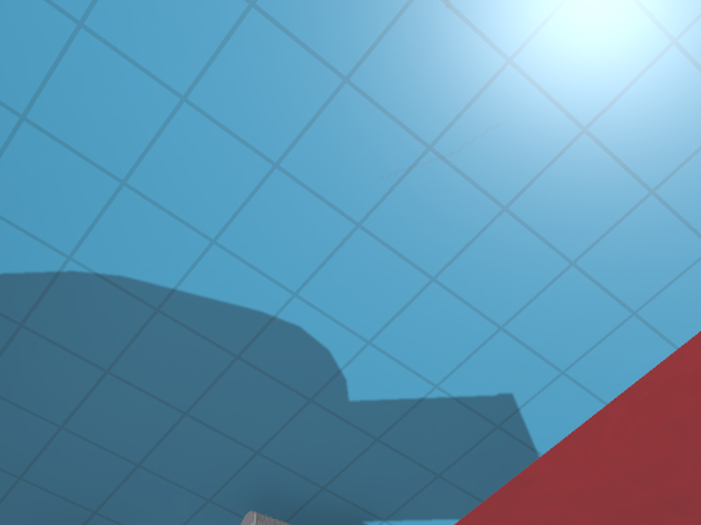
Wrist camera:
Find out if the spot at pixel column 682, row 478 is farther than 0.56 m from the camera
Return JSON. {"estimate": true}
Need the closer of the spot at pixel column 576, row 490 and the spot at pixel column 159, row 410 to the camera. Return JSON. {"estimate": "spot at pixel column 159, row 410"}
Distance from camera to the spot at pixel column 635, row 386 minus distance to the spot at pixel column 303, row 448: what is it? In m, please. Return JSON. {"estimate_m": 1.006}
Find the real distance, not the image one, between the spot at pixel column 576, row 490 and the spot at pixel column 159, row 410. In m, please. Return JSON. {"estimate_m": 1.263}
need distance the spot at pixel column 635, row 386 to the spot at pixel column 297, row 475
In m, please. Return JSON. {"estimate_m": 1.118}
